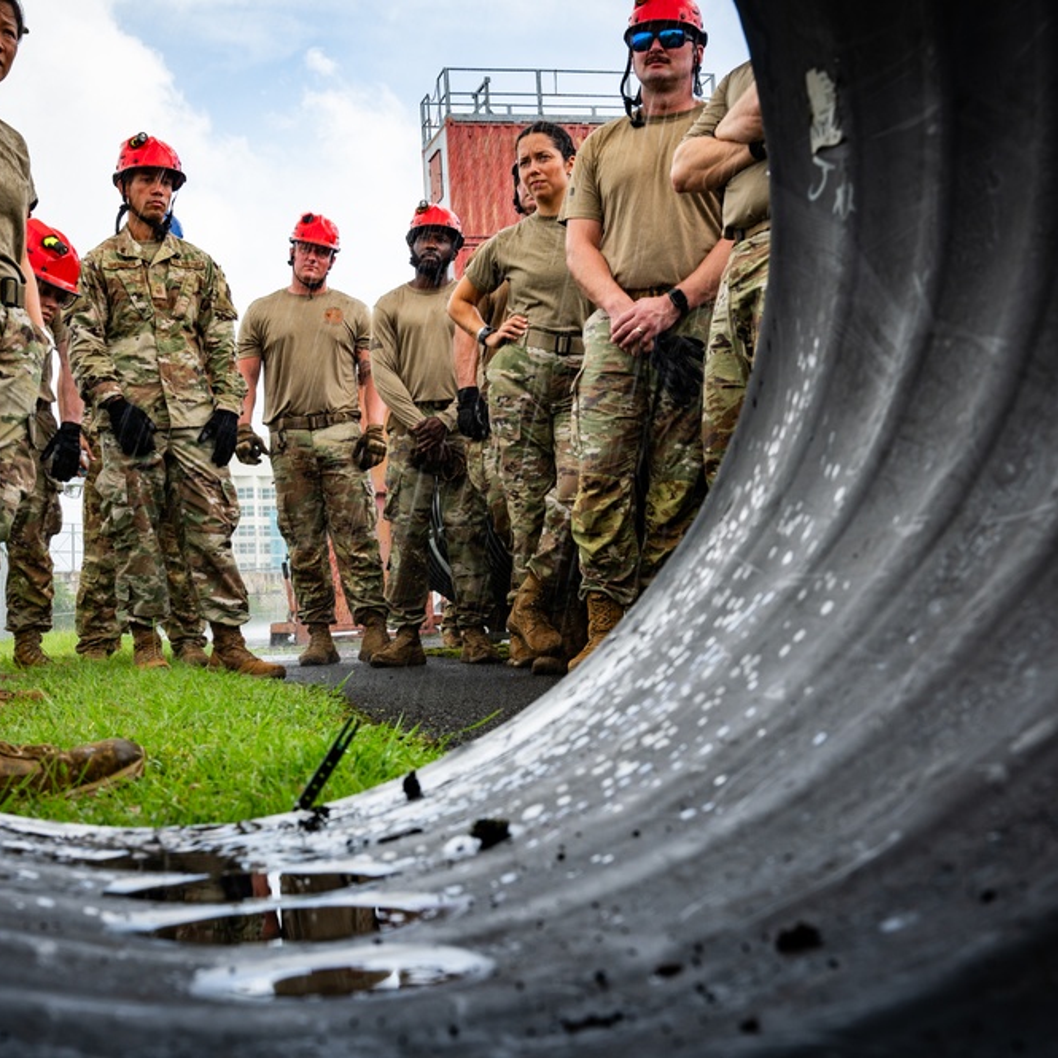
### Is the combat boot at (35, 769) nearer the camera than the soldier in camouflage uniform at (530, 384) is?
yes

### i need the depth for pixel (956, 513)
about 1.76m

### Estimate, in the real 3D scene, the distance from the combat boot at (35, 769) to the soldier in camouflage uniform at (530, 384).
about 2.76m

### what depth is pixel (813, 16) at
about 1.92m

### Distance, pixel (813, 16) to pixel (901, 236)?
about 0.28m

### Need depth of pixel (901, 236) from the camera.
about 1.89m

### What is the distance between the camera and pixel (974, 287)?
about 1.81m

